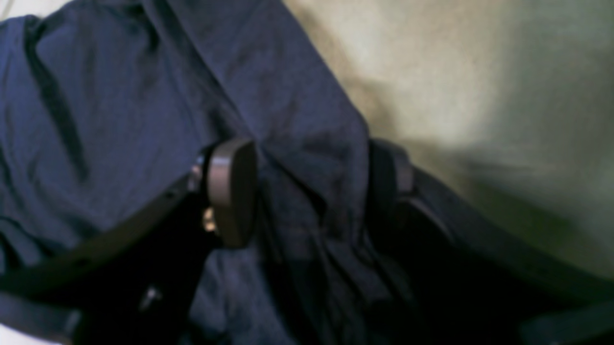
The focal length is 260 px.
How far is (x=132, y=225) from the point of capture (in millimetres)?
65

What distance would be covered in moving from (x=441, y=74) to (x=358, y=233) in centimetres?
7.0

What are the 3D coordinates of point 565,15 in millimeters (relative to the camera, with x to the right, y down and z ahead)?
(90, -55, 90)

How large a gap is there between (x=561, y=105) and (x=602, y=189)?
3.1 cm

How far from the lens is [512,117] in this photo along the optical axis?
0.09 meters

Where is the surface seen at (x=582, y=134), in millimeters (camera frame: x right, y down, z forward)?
(93, -13, 87)

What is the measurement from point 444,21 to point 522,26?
2.6cm

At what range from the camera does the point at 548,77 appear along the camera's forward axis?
9.1 cm

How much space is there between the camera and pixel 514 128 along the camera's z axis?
9.4cm

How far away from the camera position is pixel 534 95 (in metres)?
0.09

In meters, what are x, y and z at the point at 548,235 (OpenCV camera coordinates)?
(0.083, 0.022, 0.090)

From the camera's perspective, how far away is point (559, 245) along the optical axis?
88mm

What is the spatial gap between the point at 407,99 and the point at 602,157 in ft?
0.21

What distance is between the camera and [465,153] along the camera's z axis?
9.9 centimetres

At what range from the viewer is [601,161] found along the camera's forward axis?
8.5 cm

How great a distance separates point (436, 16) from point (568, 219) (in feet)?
0.29

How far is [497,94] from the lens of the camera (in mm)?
96
